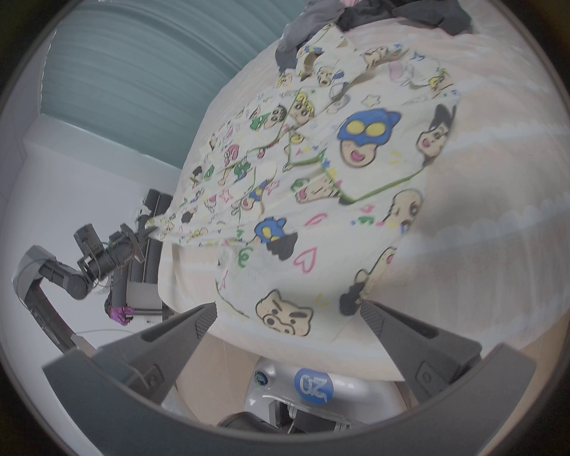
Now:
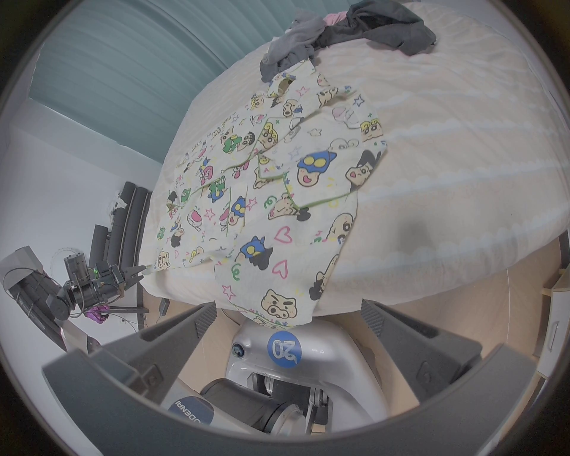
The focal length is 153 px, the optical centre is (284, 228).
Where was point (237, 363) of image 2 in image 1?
[259, 390]
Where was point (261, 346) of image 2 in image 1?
[287, 377]
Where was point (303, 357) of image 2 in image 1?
[334, 396]
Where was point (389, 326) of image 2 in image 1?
on the gripper
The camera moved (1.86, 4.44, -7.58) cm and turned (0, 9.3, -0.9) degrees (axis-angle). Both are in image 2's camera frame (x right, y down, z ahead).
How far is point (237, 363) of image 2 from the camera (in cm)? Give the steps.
In image 1: (259, 390)
Lens distortion: too large to triangulate
Estimated depth ≈ 35.4 cm
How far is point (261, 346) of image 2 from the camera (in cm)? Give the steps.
In image 1: (287, 377)
Lens distortion: too large to triangulate
Estimated depth ≈ 34.6 cm
